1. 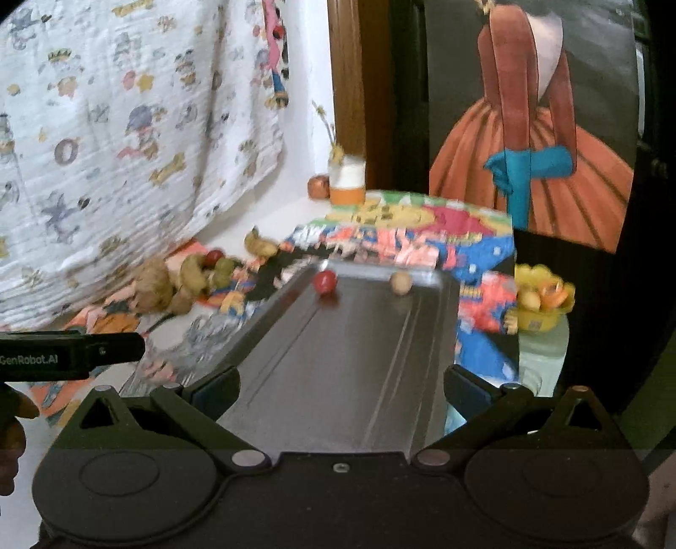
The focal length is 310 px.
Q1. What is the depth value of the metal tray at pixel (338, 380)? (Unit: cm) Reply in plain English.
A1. The metal tray at pixel (338, 380) sits about 26.2 centimetres away.

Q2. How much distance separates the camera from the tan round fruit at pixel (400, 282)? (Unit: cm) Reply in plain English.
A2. Estimated at 35.8 centimetres.

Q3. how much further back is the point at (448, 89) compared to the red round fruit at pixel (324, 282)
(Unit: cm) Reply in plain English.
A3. 30.8 centimetres behind.

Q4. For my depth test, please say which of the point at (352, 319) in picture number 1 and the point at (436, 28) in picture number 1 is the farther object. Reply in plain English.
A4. That would be the point at (436, 28) in picture number 1.

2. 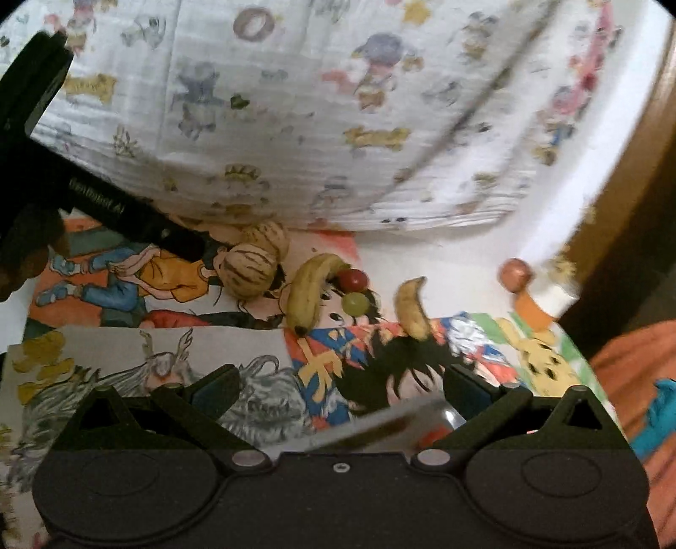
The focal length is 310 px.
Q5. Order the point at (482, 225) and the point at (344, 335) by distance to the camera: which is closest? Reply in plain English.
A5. The point at (344, 335) is nearer.

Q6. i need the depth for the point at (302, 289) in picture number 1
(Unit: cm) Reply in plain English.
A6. That's 39.0 centimetres.

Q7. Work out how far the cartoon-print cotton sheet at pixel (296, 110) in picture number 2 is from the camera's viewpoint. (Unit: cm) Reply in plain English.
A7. That's 26.0 centimetres.

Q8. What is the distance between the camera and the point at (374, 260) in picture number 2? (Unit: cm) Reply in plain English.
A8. Close to 42.6 centimetres.

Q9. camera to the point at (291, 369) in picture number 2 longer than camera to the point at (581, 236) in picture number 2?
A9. No

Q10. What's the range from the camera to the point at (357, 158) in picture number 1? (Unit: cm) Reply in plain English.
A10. Around 63.0 centimetres.

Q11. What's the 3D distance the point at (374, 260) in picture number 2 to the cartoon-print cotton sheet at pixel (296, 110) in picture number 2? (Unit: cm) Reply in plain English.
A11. approx 22.7 centimetres

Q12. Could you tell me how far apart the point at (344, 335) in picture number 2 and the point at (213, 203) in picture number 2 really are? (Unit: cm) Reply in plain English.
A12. Roughly 19.3 centimetres in a straight line.

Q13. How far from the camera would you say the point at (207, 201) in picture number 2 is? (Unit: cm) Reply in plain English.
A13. It's 30.0 centimetres away.

